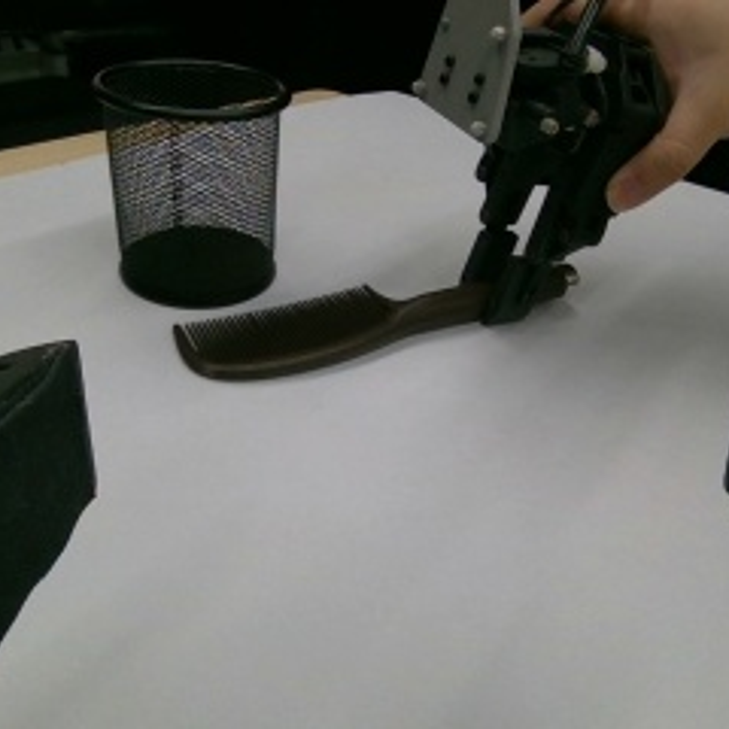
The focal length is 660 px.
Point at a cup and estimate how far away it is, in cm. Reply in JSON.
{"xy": [192, 174], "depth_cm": 29.3}
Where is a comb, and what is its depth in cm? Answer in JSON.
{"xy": [302, 329], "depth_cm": 31.8}
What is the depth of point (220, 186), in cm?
30.1
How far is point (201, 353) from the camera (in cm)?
29.5
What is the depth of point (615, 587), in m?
0.227
